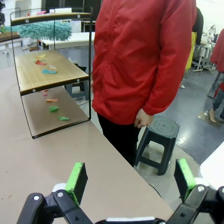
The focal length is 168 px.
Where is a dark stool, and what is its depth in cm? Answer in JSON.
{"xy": [159, 140], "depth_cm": 126.8}
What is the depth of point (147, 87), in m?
0.627
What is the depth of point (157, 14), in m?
0.477
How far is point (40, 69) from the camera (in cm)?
50.0
